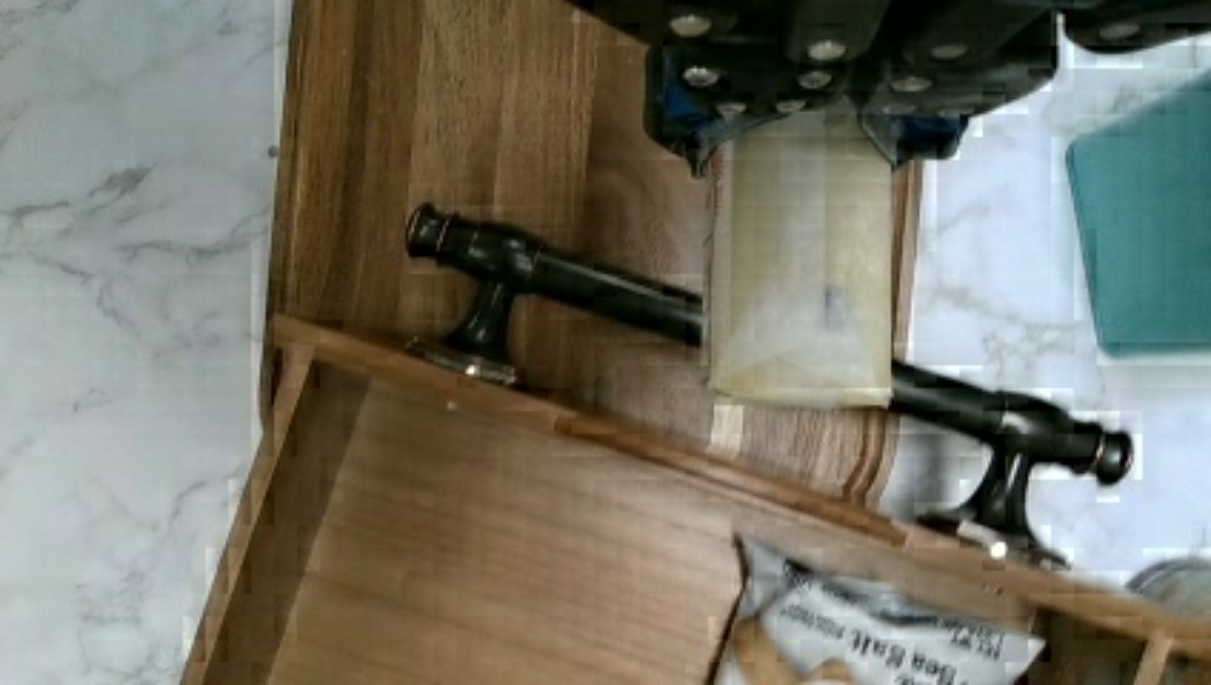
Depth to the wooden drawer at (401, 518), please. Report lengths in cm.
41.6 cm
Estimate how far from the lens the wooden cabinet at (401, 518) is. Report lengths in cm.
41.6 cm
